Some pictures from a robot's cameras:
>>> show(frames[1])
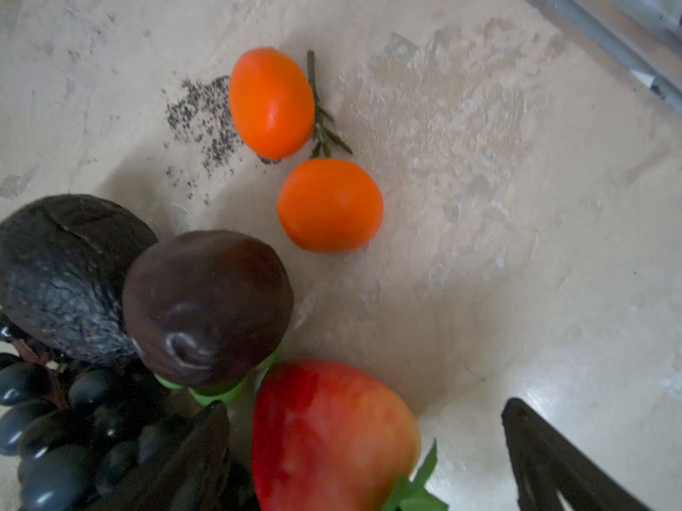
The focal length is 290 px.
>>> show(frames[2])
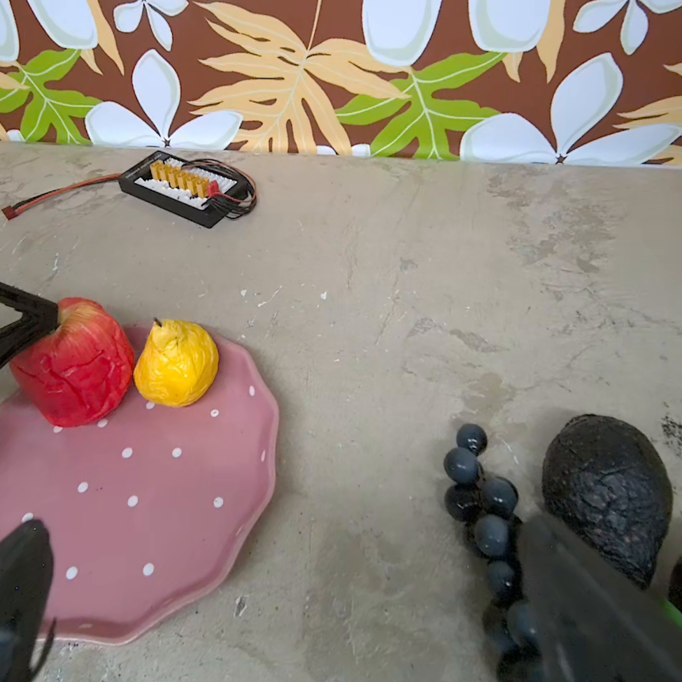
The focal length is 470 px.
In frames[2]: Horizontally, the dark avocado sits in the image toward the right.
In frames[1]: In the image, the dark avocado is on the left.
